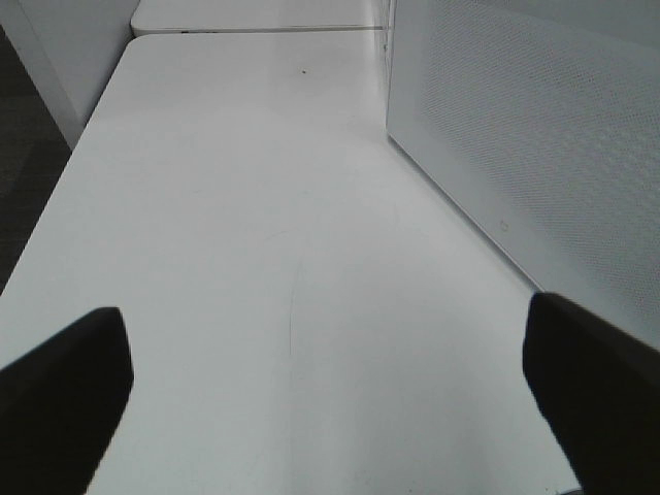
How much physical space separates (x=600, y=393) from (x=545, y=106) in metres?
0.273

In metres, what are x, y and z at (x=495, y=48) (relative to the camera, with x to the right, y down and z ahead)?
(0.114, -0.120, 0.348)

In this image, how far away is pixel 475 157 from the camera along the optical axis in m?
0.417

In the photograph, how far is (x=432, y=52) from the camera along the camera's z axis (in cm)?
41.5

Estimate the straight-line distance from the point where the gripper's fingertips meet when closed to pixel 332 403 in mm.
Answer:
260

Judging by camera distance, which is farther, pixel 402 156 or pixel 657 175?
pixel 402 156

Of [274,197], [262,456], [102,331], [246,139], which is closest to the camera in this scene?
[102,331]

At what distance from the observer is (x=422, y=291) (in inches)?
16.59

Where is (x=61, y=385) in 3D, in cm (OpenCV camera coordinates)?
(-4.9, 2.9, 9.3)

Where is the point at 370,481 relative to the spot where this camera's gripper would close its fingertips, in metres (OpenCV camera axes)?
(0.027, 0.133, 0.209)

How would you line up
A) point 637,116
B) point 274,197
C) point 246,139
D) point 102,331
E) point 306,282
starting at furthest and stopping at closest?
point 246,139 → point 274,197 → point 306,282 → point 637,116 → point 102,331

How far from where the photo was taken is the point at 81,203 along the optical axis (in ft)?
1.653

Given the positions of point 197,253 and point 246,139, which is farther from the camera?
point 246,139

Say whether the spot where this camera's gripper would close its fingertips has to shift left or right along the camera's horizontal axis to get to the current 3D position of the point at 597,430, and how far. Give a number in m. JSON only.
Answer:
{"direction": "right", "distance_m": 0.050}

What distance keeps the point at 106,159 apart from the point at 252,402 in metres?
0.323

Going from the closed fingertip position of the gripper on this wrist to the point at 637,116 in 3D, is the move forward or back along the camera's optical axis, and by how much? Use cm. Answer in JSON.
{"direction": "forward", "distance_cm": 15.2}

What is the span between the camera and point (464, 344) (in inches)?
15.29

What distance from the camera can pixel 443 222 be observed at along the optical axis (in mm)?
469

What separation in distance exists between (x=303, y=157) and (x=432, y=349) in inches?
9.67

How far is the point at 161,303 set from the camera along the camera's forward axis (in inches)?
16.68

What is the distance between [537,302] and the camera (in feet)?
0.379

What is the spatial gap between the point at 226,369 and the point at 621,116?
30.8 cm

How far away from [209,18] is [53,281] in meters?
0.460

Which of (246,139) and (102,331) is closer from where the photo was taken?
(102,331)

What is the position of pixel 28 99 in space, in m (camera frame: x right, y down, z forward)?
(-1.010, -0.422, 1.731)

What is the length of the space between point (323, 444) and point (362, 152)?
299mm

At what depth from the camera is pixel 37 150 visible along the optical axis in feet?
5.120
